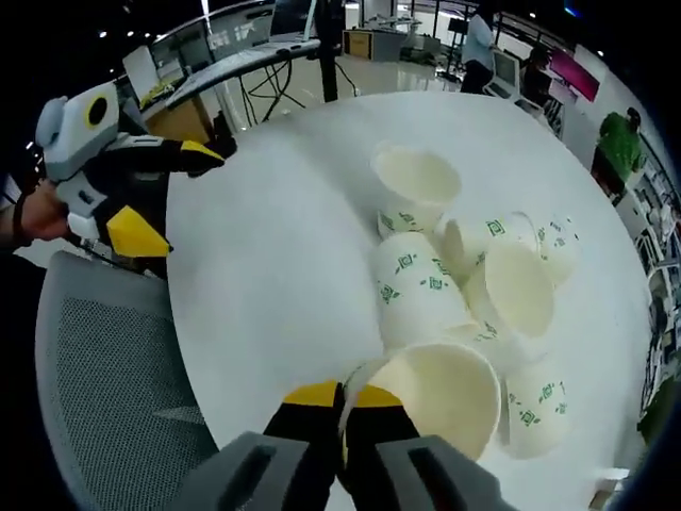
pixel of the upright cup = column 415, row 186
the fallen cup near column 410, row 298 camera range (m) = 0.139
